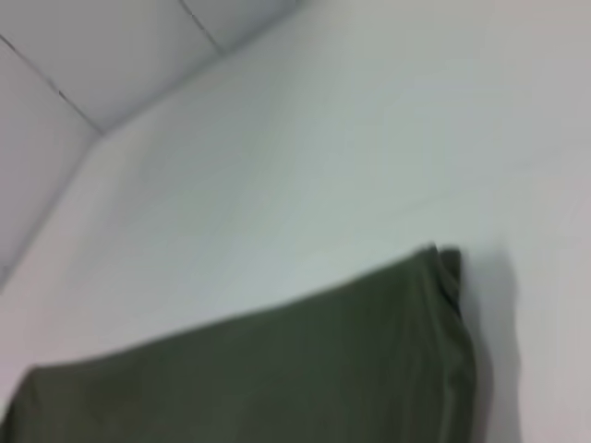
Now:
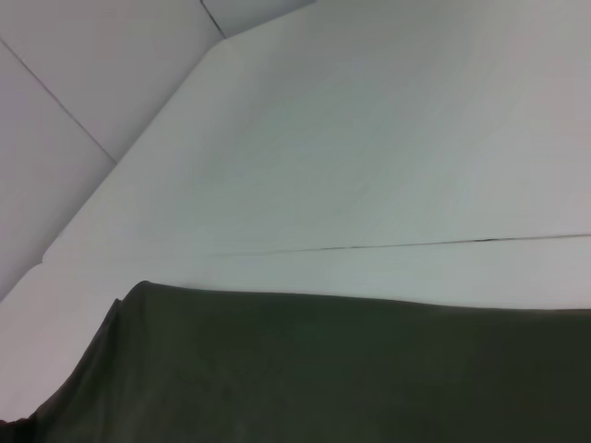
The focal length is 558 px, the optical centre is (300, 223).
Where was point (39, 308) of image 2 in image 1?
out of view
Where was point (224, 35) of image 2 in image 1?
[101, 132]
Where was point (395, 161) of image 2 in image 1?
[248, 197]
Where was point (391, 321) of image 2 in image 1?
[250, 327]
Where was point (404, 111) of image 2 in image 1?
[253, 155]
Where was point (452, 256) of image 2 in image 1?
[294, 258]
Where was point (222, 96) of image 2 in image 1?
[102, 186]
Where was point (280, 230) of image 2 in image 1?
[157, 283]
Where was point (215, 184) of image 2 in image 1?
[99, 262]
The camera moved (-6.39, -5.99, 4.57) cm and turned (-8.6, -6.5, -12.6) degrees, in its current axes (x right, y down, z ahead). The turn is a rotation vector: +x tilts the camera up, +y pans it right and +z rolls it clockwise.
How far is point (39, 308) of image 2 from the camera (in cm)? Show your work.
Match in image 1: out of view, so can't triangulate
Depth by eye ≈ 74.5 cm
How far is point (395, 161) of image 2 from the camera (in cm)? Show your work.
Match in image 1: (248, 197)
Lens distortion: small
Without the rotation = (248, 197) rotated by (8.6, 6.5, 12.6) degrees = (327, 109)
Parallax in x = 327 - 395 = -68 px
Pixels from centre = 327 - 300 = 27 px
Depth = (focal length × move right - pixels from centre × move ahead) / parallax = (558 × (-6.39) - 27 × 4.57) / (-68) = (-3565.62 - 123.39) / (-68) = -3689.01 / (-68) = 54.3 cm
